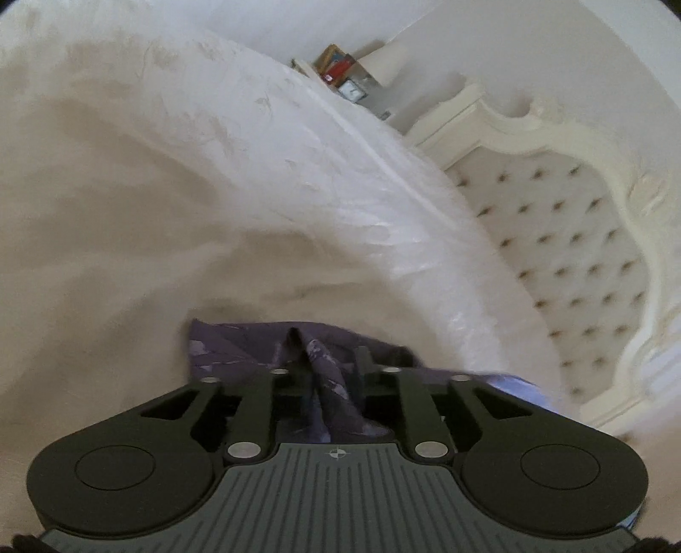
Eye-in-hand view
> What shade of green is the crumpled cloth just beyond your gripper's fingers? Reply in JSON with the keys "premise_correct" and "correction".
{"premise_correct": false, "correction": "The crumpled cloth is dark purple, not green."}
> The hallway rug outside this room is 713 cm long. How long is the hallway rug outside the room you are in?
The hallway rug is 713 cm long.
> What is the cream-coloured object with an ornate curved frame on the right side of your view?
It is the headboard of a bed.
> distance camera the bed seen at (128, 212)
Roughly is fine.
7 inches, roughly.
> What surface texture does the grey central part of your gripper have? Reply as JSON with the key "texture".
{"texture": "ridged"}
